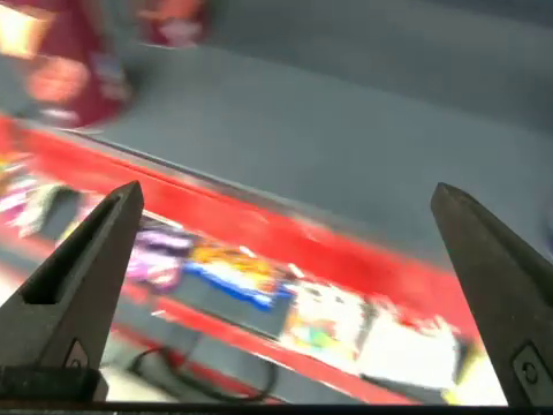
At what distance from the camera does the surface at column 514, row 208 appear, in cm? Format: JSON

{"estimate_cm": 25.8}

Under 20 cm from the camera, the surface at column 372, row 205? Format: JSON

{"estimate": false}

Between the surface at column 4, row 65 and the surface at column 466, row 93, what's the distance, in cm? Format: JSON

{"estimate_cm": 40.5}

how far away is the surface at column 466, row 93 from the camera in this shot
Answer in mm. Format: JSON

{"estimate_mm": 317}

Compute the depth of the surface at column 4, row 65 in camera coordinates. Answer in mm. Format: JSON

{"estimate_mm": 332}

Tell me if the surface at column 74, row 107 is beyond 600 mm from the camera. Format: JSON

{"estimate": false}

